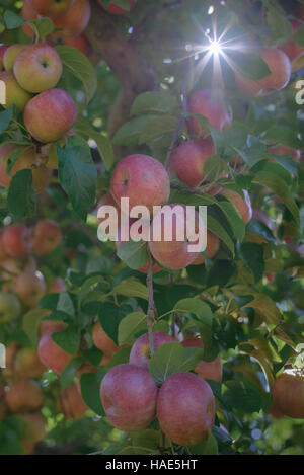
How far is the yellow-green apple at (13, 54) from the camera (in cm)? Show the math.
Opposite edges: (22, 43), (5, 70)
True size ≈ 6.8 cm
Apparent size = sqrt((22 - 5)^2 + (70 - 43)^2) = 32 px
Focal length ≈ 500 px
Depth = focal length * true size / apparent size = 500 * 6.8 / 32 = 106.2 cm
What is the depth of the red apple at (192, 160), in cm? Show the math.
Opposite edges: (192, 139), (192, 187)
True size ≈ 10.4 cm
Apparent size = 187 - 139 = 48 px
Depth = focal length * true size / apparent size = 500 * 10.4 / 48 = 108.3 cm
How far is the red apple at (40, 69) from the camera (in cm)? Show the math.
Opposite edges: (13, 69), (62, 69)
True size ≈ 10.2 cm
Apparent size = 62 - 13 = 49 px
Depth = focal length * true size / apparent size = 500 * 10.2 / 49 = 104.1 cm
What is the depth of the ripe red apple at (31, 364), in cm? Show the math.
Opposite edges: (13, 368), (45, 368)
True size ≈ 12.3 cm
Apparent size = 45 - 13 = 32 px
Depth = focal length * true size / apparent size = 500 * 12.3 / 32 = 192.2 cm
